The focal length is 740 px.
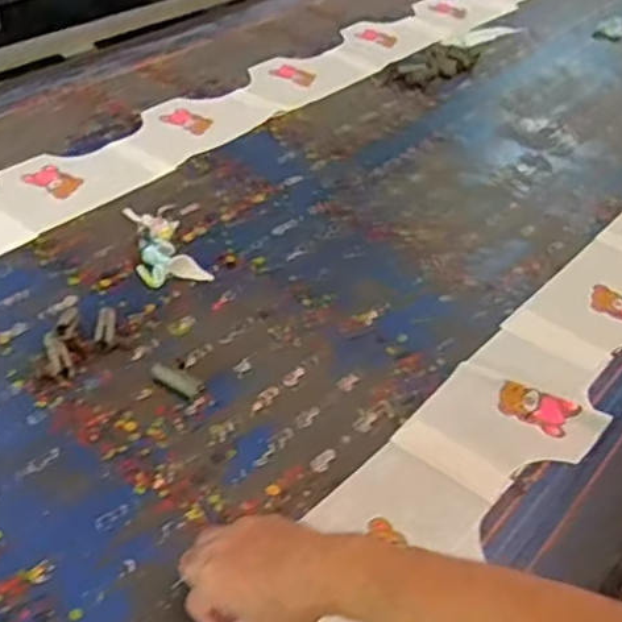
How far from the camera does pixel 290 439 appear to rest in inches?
30.67

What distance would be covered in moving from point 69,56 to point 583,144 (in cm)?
92.6

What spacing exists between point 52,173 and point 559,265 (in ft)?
2.46

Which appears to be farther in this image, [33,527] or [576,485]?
[576,485]

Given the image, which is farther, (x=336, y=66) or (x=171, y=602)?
(x=336, y=66)

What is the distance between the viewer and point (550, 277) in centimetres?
109.6

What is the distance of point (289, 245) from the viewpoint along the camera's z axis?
1066mm

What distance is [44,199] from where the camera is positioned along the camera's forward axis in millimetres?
1052

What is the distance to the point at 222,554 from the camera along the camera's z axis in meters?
0.55

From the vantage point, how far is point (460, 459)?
0.79 meters

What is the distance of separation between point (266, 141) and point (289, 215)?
0.706 ft

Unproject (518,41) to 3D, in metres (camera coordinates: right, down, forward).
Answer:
(0.416, -0.537, 1.684)

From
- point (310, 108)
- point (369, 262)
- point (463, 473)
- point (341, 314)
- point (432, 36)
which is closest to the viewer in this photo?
point (463, 473)

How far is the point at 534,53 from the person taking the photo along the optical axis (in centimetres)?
166.0

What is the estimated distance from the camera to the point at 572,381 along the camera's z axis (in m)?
0.91

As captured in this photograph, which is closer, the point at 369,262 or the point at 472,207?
the point at 369,262

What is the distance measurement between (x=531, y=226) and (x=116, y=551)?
0.83 meters

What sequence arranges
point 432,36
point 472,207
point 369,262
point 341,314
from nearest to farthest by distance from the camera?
point 341,314, point 369,262, point 472,207, point 432,36

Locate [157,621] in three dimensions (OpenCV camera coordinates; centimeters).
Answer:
(-13.1, 26.6, 59.1)

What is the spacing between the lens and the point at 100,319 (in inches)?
34.16

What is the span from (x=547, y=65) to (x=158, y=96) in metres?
0.80

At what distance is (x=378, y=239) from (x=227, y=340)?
32.3 cm

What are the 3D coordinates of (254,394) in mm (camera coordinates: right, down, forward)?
(-64, 95, 820)
